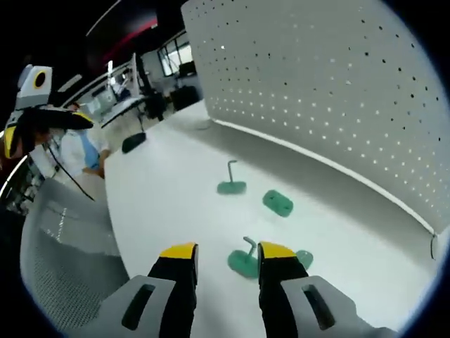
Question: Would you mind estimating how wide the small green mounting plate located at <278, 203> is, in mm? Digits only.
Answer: 25

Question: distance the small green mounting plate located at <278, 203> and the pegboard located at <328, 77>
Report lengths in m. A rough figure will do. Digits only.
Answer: 0.20

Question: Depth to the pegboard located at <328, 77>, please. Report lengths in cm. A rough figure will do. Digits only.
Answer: 14

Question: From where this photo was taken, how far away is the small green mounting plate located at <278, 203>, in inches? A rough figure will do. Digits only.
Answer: 8

